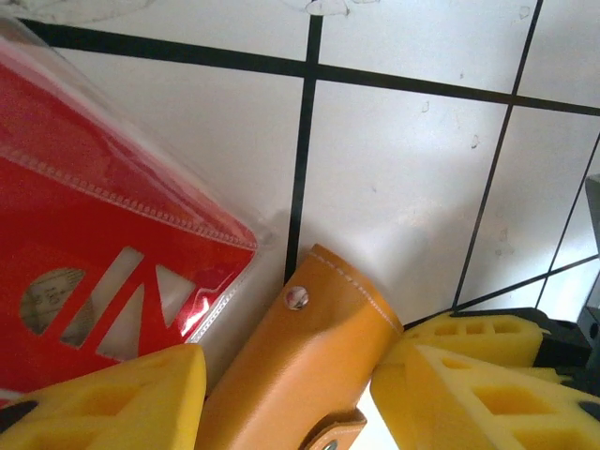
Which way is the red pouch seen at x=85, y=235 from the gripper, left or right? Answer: left
